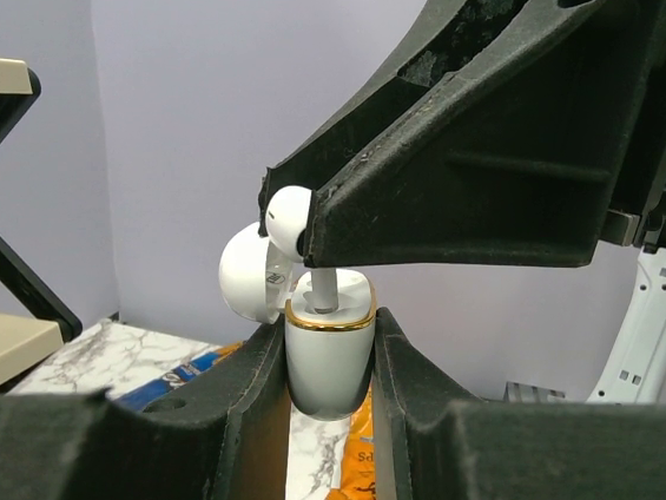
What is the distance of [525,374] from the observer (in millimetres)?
734

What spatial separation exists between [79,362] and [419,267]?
0.56 m

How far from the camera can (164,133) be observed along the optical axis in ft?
2.60

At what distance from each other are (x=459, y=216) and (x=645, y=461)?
7.6 cm

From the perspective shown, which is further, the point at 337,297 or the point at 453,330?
the point at 453,330

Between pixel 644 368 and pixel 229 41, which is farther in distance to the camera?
pixel 229 41

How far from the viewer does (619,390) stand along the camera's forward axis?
1.351 feet

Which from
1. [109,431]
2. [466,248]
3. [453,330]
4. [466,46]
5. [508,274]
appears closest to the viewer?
[109,431]

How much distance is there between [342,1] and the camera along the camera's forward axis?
65.2 cm

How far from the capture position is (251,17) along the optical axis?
2.275ft

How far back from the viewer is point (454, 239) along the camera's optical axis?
0.10m

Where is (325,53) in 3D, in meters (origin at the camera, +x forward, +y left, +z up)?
(0.679, 0.010, 0.286)

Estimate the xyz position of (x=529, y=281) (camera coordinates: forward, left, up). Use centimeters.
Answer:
(68.9, -30.1, -4.8)

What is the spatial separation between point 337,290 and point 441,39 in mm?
72

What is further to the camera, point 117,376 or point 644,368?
point 117,376

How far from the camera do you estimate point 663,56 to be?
10.6 centimetres

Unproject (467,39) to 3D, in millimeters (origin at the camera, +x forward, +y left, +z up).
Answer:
(127, -37, 58)

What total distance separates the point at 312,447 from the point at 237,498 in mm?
574

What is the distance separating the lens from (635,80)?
0.342 feet

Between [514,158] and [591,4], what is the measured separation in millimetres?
35

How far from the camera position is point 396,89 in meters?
0.12

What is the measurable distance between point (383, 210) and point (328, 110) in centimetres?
64.1

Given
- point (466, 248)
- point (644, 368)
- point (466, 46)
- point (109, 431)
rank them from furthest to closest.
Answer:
point (644, 368)
point (466, 46)
point (466, 248)
point (109, 431)
